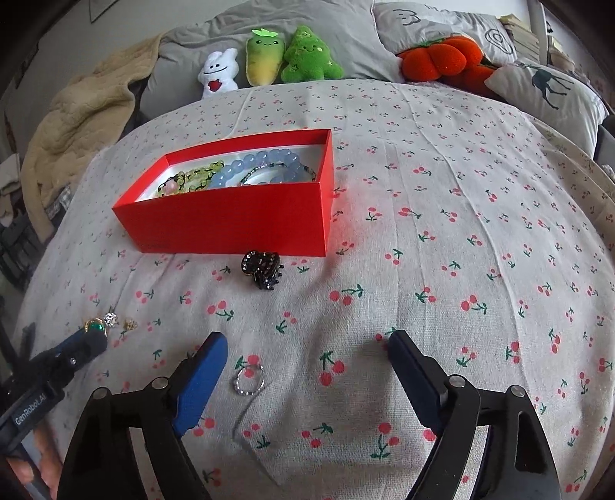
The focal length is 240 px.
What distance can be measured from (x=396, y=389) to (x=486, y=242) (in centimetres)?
12.8

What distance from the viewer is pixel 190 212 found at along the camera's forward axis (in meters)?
0.14

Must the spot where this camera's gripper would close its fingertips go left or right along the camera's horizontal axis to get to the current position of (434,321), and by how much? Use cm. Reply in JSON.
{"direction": "right", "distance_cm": 6.8}

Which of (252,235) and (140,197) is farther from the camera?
(140,197)

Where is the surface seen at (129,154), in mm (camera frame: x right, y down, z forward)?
(-416, -269, 383)

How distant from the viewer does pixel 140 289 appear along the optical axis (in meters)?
0.16

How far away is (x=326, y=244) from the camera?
6.07 inches

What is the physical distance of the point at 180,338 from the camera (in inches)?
5.11

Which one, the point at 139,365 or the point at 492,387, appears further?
the point at 139,365

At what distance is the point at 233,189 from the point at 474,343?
0.16 meters

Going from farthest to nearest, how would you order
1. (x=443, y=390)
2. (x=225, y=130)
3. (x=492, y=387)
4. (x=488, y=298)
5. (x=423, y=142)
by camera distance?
(x=225, y=130) > (x=423, y=142) > (x=488, y=298) > (x=492, y=387) > (x=443, y=390)

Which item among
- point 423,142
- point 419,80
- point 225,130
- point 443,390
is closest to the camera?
point 443,390

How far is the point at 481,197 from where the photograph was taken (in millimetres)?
174

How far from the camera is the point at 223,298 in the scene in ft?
0.48

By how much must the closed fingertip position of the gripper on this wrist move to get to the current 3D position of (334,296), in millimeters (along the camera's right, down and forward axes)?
(13, -22, 5)

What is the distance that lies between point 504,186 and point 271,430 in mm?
304

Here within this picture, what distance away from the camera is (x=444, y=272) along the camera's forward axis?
0.13 m

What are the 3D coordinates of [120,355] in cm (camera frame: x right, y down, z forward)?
(-13.4, 6.0, 12.2)

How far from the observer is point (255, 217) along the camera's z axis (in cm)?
13.7

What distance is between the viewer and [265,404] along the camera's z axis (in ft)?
0.33

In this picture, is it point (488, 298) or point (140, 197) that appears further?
point (140, 197)

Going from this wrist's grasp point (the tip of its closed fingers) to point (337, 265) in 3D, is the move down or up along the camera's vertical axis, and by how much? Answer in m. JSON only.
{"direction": "up", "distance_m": 0.040}

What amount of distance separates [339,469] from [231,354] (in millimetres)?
82

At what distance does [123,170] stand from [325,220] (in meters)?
0.48

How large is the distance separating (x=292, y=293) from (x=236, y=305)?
36mm

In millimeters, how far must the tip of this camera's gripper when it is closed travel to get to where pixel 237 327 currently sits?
43

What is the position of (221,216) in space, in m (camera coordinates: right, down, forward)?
(-0.055, -0.034, 0.139)
